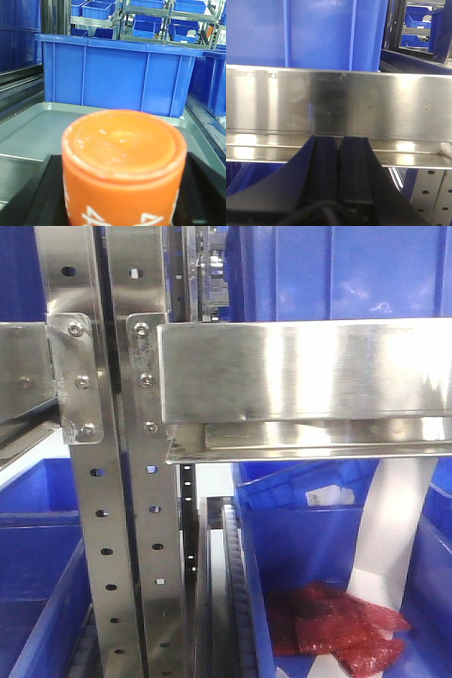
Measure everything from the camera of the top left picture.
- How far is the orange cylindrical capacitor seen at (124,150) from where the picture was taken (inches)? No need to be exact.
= 3
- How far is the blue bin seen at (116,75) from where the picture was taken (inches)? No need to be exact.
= 20
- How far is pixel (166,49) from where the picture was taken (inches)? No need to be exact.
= 19
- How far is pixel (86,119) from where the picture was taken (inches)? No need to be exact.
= 4
